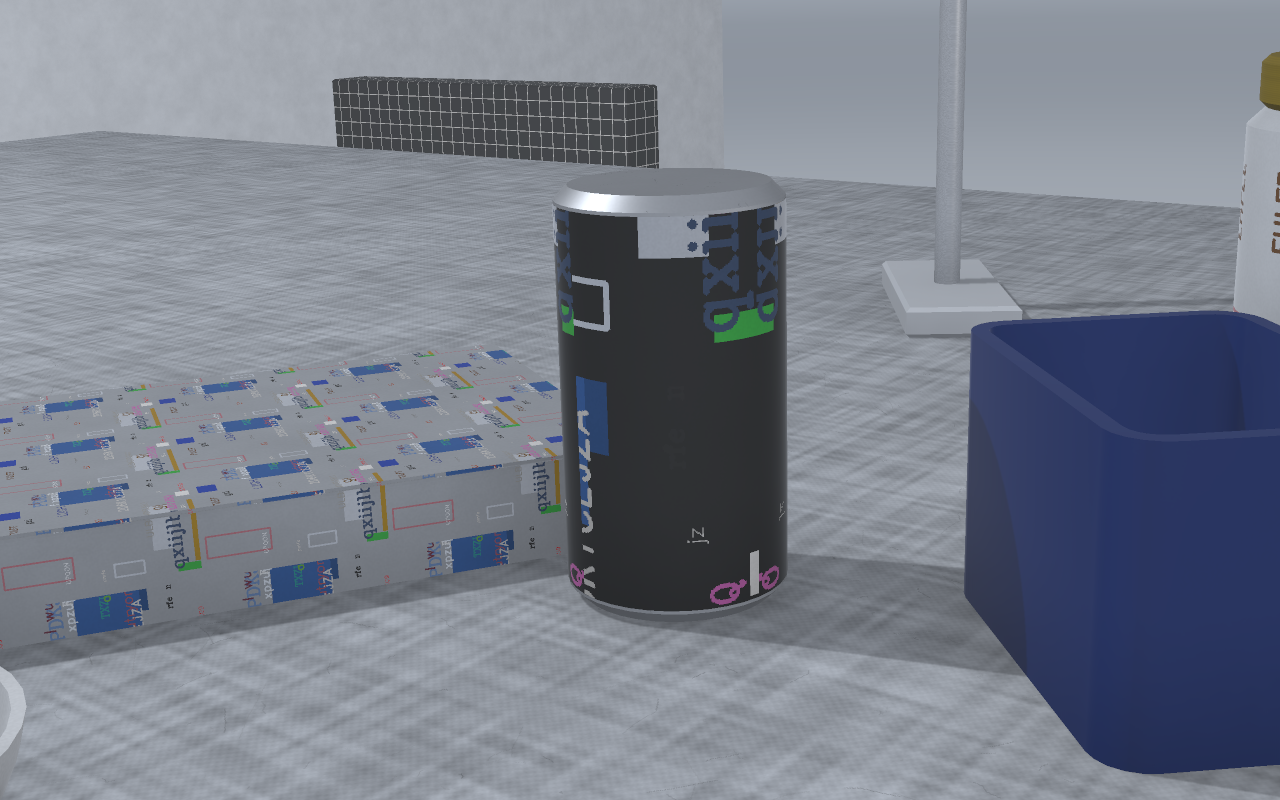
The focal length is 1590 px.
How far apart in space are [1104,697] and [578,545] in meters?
0.160

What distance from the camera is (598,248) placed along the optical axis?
0.429 metres

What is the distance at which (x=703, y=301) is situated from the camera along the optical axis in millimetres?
427

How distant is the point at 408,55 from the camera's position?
4.520 meters

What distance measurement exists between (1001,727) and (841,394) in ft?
1.012

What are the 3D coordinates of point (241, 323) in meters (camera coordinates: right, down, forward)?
(-0.215, -0.041, 0.858)

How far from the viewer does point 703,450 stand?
438 mm

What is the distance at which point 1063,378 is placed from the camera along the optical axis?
0.460 meters

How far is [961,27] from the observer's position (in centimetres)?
79.6

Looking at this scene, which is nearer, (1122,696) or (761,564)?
(1122,696)

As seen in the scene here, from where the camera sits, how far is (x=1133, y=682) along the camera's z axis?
359 mm

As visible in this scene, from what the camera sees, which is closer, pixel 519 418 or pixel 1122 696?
pixel 1122 696

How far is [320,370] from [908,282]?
1.144ft

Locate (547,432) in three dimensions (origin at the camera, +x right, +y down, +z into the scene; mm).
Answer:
(-31, 11, 527)

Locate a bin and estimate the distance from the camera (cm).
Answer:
(1133,528), 35.0 cm

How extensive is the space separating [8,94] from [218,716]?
353.4 centimetres

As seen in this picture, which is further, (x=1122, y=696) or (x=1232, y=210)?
(x=1232, y=210)

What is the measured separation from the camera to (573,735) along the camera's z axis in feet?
1.280
